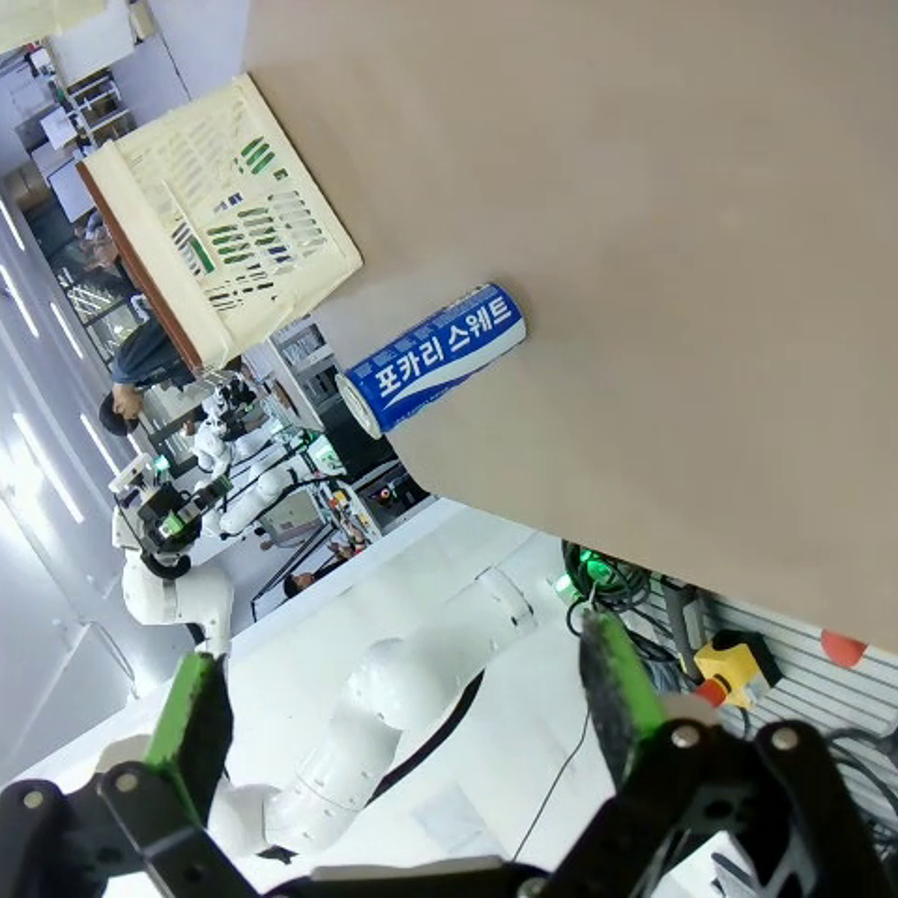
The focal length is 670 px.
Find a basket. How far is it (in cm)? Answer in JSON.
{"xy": [231, 238], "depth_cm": 63.5}
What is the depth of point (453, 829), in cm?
215.7
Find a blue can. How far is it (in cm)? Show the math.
Pixel: (472, 332)
Endpoints: (414, 328), (452, 386)
Apparent size = √((452 - 414)² + (386 - 328)²) = 69 px
True size ≈ 4.8 cm
Depth = focal length × true size / apparent size = 670 × 4.8 / 69 = 46.6 cm
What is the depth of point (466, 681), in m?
0.91
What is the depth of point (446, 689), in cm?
87.3
